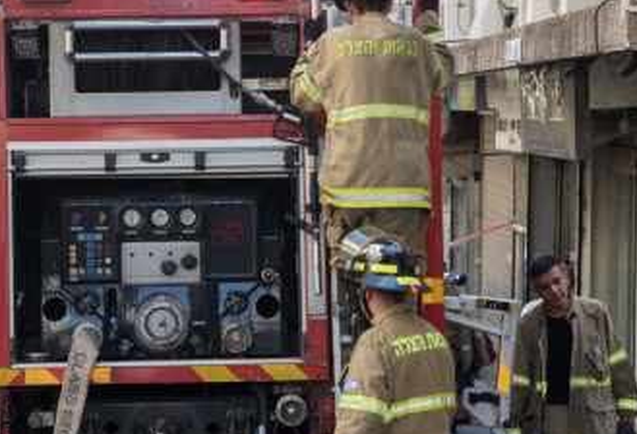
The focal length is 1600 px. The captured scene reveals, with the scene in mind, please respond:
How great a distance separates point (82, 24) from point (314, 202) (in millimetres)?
1274

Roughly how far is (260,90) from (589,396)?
7.45ft

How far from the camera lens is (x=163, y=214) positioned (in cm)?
699

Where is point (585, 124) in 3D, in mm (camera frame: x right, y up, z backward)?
(1900, 653, -11372)

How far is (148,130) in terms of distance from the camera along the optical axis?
675cm

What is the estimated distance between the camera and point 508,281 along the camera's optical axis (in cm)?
1823

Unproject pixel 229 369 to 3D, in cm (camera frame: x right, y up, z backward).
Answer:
(-38, -64, -672)

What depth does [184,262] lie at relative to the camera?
6.97 m

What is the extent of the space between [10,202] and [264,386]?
1338mm

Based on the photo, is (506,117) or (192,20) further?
(506,117)

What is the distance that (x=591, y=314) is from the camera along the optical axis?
7881 millimetres

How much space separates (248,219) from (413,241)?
0.83 metres

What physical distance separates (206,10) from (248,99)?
1.42 ft

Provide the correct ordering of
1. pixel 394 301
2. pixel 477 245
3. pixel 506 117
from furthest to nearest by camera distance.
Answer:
pixel 477 245 > pixel 506 117 > pixel 394 301

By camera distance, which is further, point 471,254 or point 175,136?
point 471,254

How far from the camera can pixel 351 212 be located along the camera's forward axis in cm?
642

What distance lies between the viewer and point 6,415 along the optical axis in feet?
21.9

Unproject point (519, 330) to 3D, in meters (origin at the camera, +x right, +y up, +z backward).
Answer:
(0.99, -0.56, -7.83)

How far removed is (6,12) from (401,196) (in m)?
1.87

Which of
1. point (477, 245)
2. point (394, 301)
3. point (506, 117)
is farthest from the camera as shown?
point (477, 245)

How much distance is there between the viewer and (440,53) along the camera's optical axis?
6.74m

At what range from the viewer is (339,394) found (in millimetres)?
6408

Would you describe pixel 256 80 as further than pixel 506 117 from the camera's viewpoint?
No
